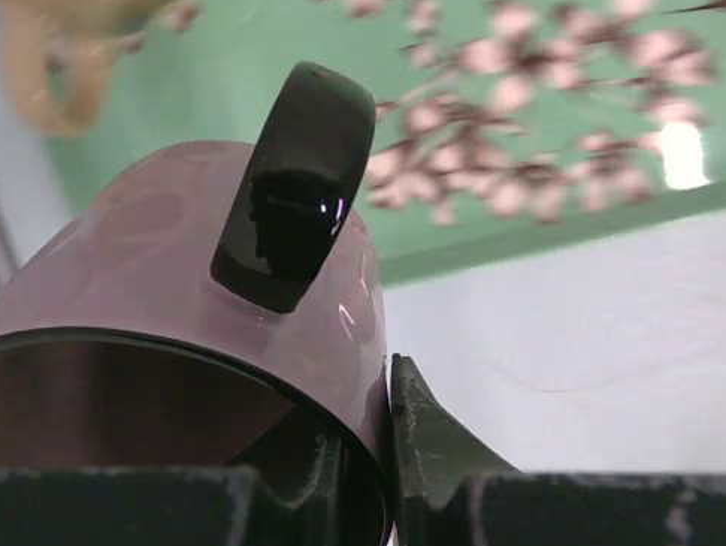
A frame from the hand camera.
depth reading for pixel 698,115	0.26 m
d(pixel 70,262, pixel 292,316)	0.04 m
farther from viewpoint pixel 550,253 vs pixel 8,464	pixel 550,253
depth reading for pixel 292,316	0.10 m
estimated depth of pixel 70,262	0.10 m
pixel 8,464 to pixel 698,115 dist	0.29 m
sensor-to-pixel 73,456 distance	0.13 m
